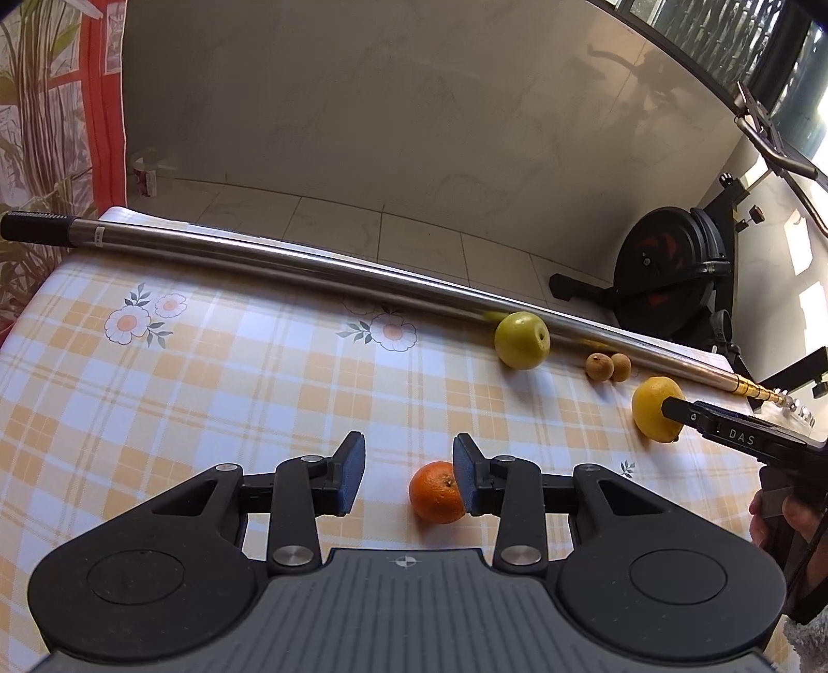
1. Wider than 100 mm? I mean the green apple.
no
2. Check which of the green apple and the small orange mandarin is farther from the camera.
the green apple
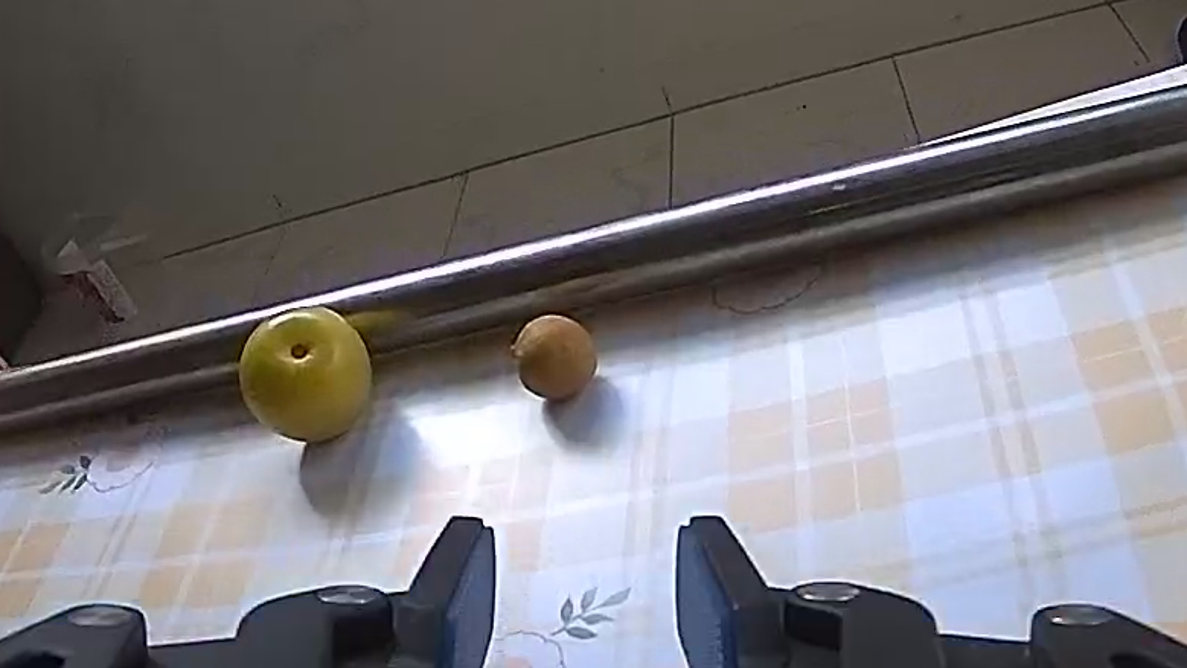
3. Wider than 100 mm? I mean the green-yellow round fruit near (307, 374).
no
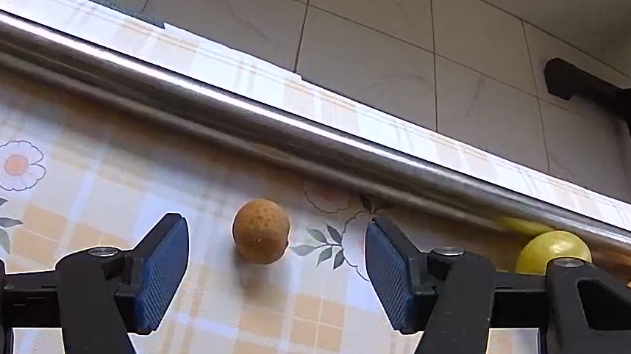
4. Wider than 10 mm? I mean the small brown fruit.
yes
